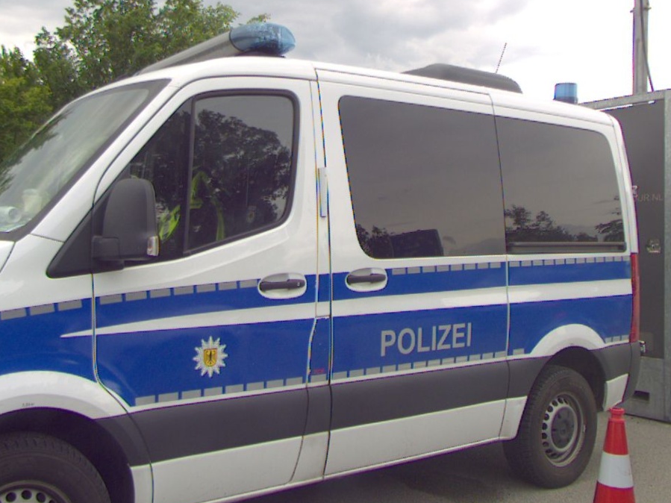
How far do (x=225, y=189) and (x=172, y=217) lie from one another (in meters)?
0.40

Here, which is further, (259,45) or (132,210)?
(132,210)

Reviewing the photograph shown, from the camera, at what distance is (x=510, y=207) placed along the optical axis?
4.23 meters

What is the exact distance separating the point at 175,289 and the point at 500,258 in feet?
6.60

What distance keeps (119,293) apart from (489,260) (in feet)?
7.33

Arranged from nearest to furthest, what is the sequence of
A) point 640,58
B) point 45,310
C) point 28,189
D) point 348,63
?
point 45,310, point 28,189, point 348,63, point 640,58

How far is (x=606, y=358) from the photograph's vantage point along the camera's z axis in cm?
496

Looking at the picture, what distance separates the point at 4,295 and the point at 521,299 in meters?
2.88

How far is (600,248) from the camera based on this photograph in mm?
4876

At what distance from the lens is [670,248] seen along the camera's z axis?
651 centimetres

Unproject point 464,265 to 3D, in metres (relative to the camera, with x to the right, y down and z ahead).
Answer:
(0.69, 0.07, 4.10)

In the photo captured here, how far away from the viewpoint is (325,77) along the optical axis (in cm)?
355

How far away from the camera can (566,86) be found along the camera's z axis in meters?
5.18

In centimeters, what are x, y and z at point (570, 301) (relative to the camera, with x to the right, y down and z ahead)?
(142, 29, 466)

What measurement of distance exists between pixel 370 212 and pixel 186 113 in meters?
1.57

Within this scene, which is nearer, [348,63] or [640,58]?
[348,63]

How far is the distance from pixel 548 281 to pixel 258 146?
208 centimetres

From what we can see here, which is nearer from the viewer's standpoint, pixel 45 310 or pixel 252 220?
pixel 45 310

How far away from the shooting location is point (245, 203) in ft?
12.0

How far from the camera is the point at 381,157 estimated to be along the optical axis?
12.2 ft

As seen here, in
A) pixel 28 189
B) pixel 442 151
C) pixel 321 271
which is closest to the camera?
pixel 28 189

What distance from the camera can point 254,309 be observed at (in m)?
3.19

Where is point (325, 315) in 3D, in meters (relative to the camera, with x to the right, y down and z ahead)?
(-0.06, 0.28, 3.45)
